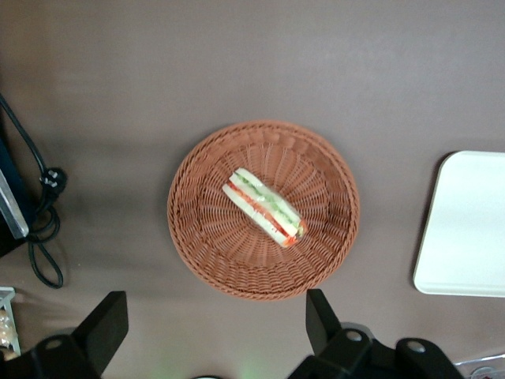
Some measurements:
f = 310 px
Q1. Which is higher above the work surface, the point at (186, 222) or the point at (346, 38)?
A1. The point at (186, 222)

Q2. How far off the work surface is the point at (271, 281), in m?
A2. 0.035 metres

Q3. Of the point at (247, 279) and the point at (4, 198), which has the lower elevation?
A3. The point at (247, 279)

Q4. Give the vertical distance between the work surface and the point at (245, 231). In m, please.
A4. 0.016 metres

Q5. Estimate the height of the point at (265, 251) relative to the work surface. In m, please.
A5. 0.016 metres

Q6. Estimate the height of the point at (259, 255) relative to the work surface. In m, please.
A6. 0.016 metres

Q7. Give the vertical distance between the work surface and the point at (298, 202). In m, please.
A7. 0.016 metres

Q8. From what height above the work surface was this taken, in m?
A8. 0.492 metres

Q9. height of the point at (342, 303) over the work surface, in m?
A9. 0.000 metres

